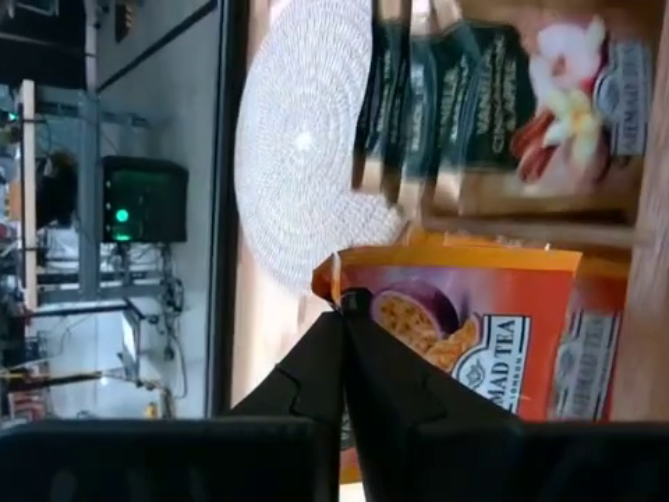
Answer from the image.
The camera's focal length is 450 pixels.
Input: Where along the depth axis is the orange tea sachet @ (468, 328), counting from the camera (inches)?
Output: 4.3 inches
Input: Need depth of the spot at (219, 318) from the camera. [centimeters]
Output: 38.2 centimeters
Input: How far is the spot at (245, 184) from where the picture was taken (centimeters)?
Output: 35.3 centimeters
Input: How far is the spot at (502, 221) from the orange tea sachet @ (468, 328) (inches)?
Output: 1.6 inches
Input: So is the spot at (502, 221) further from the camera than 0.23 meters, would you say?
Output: no
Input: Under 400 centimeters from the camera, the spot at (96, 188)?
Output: yes
